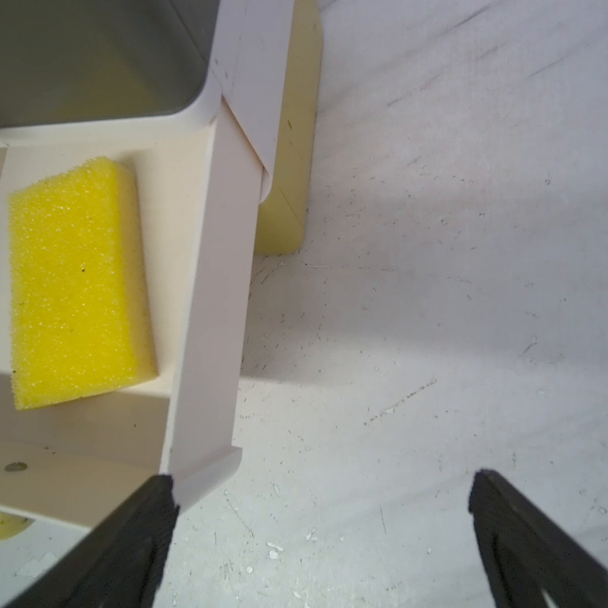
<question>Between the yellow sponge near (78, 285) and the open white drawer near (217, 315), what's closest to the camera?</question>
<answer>That would be the open white drawer.</answer>
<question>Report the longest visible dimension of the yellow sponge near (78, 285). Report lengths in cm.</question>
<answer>around 11.6 cm</answer>
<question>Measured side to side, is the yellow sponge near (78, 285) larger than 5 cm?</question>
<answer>Yes.</answer>
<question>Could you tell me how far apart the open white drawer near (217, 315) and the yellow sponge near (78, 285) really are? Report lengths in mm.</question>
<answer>Around 88 mm, point to point.</answer>
